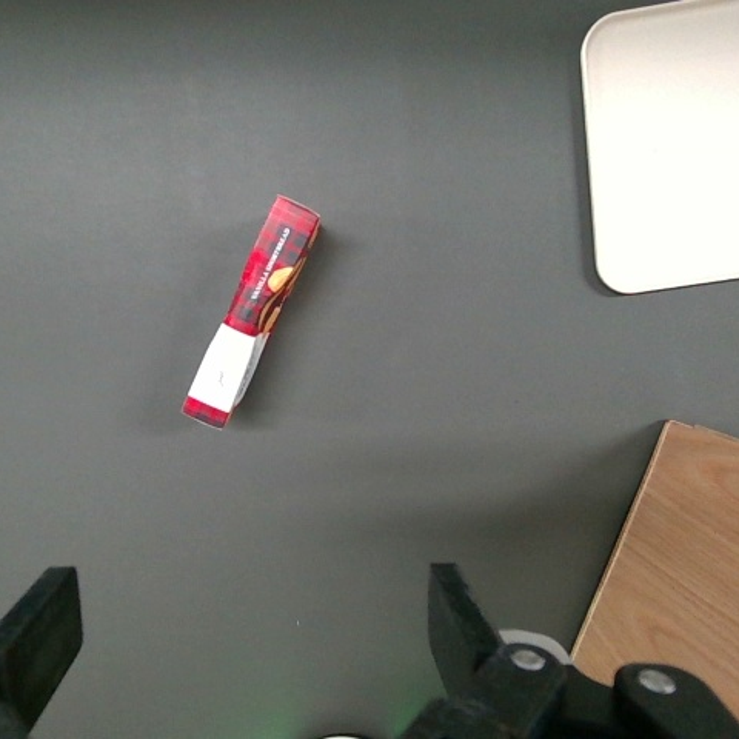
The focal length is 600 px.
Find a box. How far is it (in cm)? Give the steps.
Position in the image: (253, 310)
Endpoints: (202, 422), (301, 205)
Span in the image = sqrt((301 - 202)**2 + (422 - 205)**2) = 239 px
Actual span ~ 21.7 cm
Distance from the camera = focal length * actual span / span in the image = 600 * 21.7 / 239 = 54.5 cm
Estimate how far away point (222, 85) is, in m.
0.59
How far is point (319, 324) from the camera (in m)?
0.62
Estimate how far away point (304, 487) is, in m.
0.65
